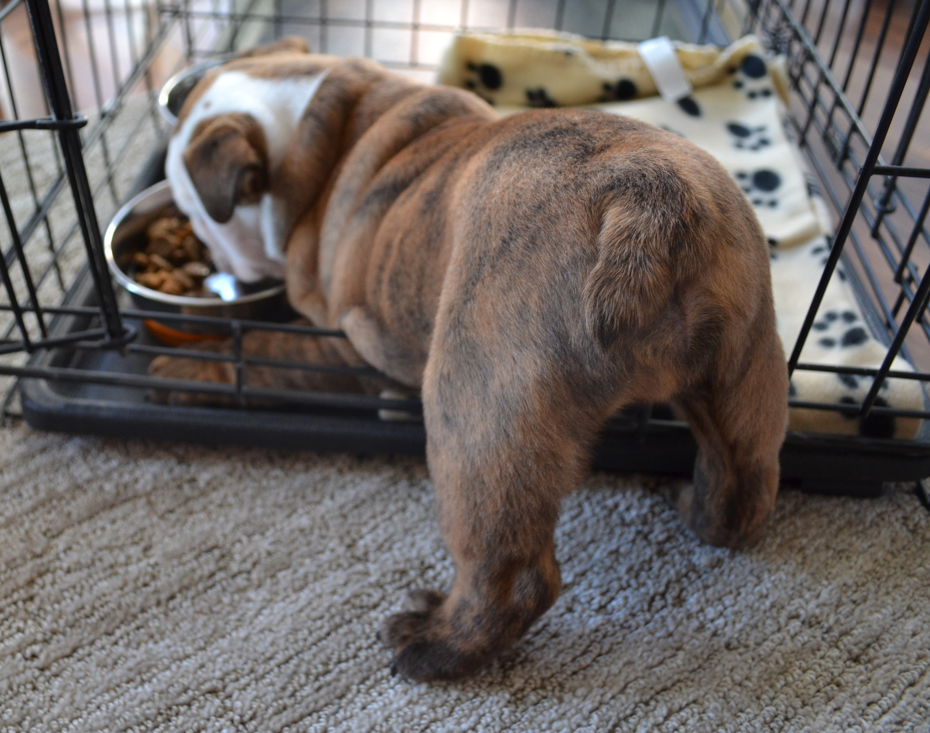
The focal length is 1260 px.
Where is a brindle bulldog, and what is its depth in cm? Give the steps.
Pixel: (496, 302)
Endpoints: (212, 74), (761, 526)
Apparent span = sqrt((761 - 212)**2 + (526 - 74)**2) = 711 px
Actual span ~ 45.1 cm
Distance = focal length * actual span / apparent span = 1260 * 45.1 / 711 = 79.9 cm
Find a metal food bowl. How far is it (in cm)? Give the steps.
Pixel: (159, 301)
Endpoints: (107, 227), (278, 320)
Apparent span = sqrt((278 - 107)**2 + (320 - 227)**2) = 195 px
Actual span ~ 16.4 cm
Distance = focal length * actual span / apparent span = 1260 * 16.4 / 195 = 106.0 cm
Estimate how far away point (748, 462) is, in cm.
83.8
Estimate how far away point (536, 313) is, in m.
0.747
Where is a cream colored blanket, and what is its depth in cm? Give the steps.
Pixel: (754, 165)
Endpoints: (535, 31), (922, 406)
Apparent span = sqrt((922 - 535)**2 + (406 - 31)**2) = 539 px
Actual span ~ 53.2 cm
Distance = focal length * actual span / apparent span = 1260 * 53.2 / 539 = 124.4 cm
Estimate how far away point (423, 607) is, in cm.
87.7
